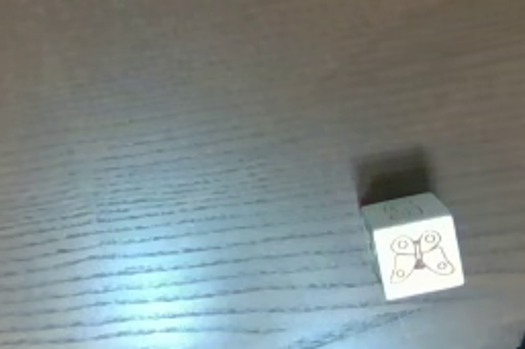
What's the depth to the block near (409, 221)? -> 24.7 cm.
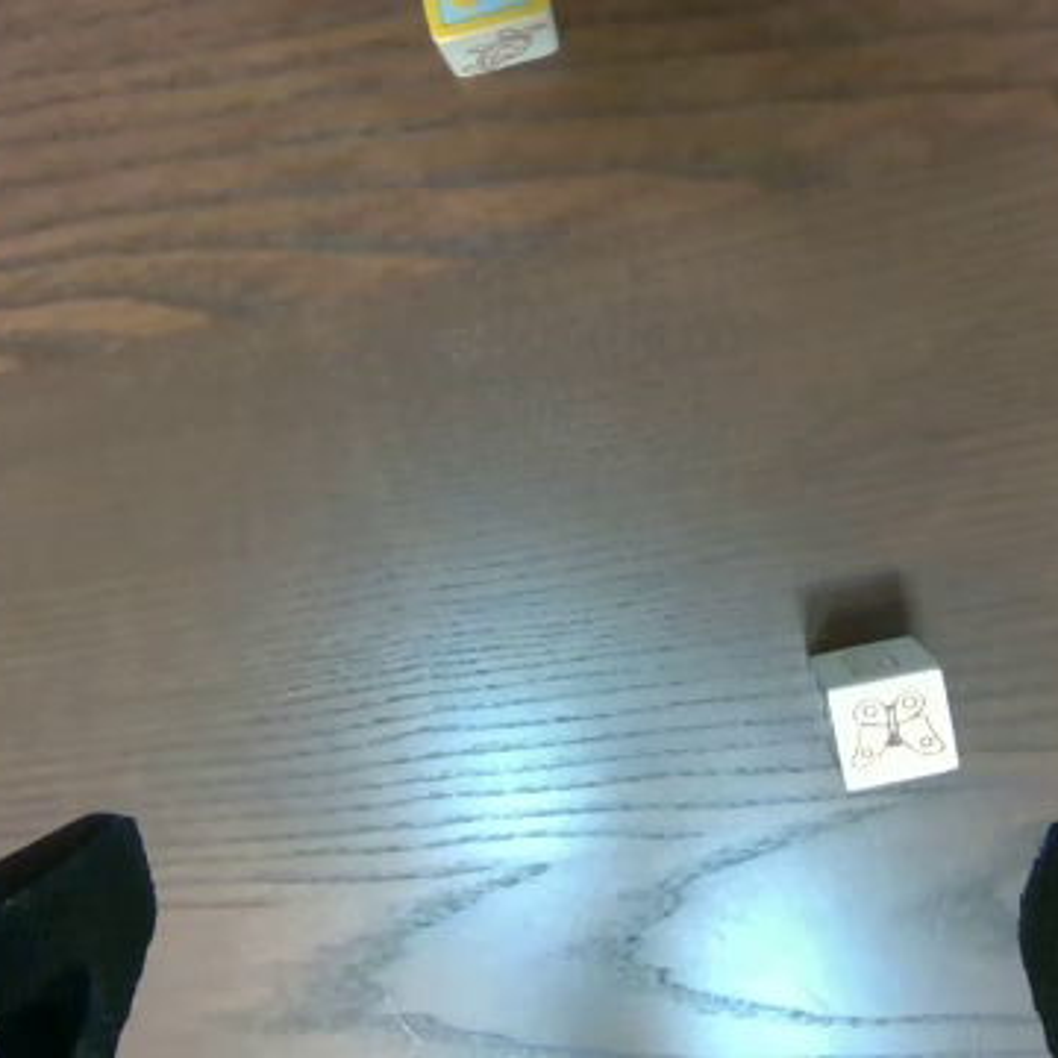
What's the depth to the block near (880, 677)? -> 24.7 cm.
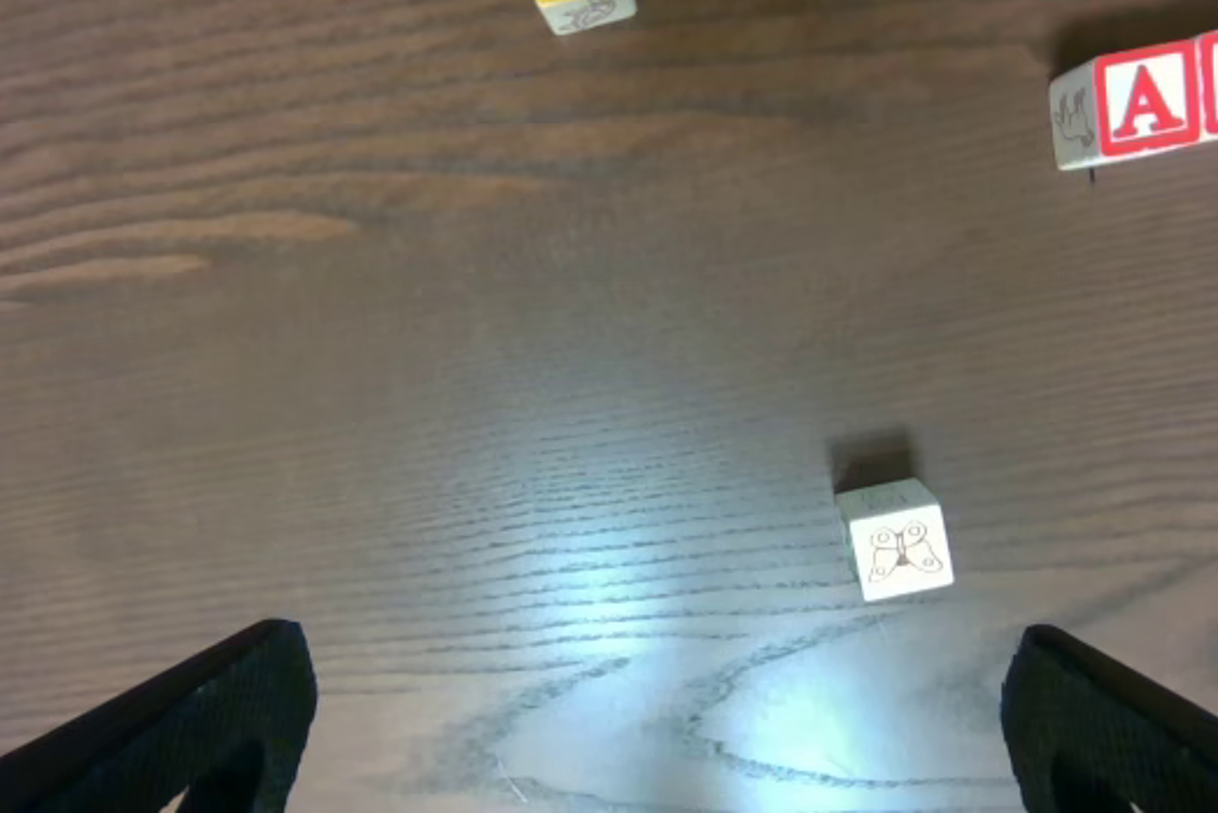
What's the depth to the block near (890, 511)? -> 24.7 cm.
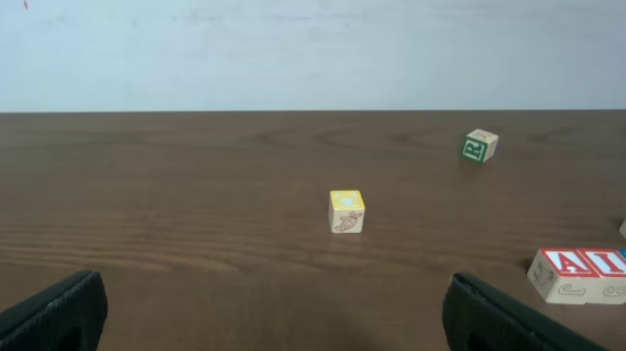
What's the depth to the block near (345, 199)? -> 35.5 cm.
